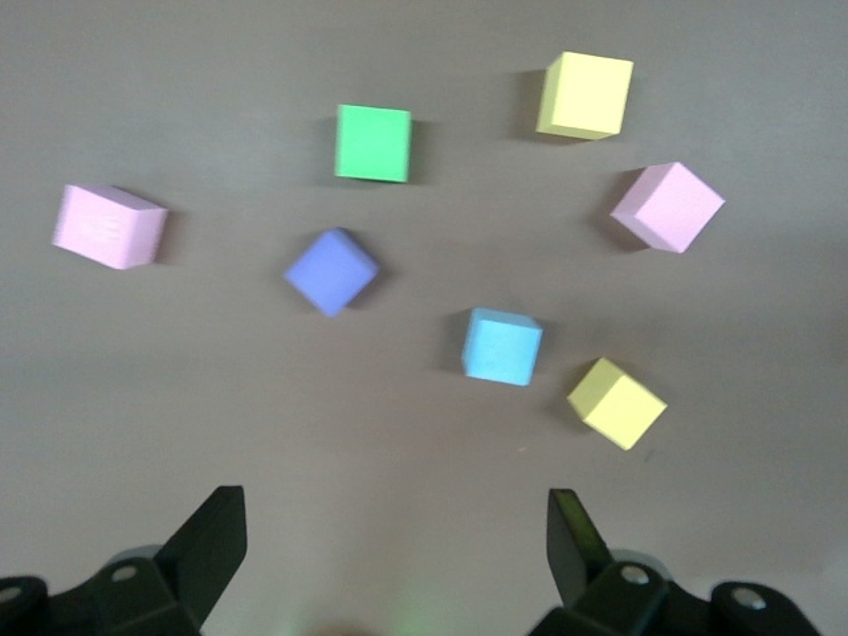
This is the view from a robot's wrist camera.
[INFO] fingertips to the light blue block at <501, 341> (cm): 35.6
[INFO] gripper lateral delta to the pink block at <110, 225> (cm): 28.6 left
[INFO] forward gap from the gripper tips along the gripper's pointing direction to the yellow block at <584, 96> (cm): 30.8
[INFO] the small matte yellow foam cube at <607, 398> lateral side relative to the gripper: right
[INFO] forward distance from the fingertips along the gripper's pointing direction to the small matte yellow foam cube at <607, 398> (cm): 35.1
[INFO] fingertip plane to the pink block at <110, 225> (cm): 32.2
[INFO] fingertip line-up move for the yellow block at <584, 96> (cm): 14.8 right, then 23.7 up
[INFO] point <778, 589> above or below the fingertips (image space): below
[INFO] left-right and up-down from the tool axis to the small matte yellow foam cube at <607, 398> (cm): 19.1 right, then 4.4 down
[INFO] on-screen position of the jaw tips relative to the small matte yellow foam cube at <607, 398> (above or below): below
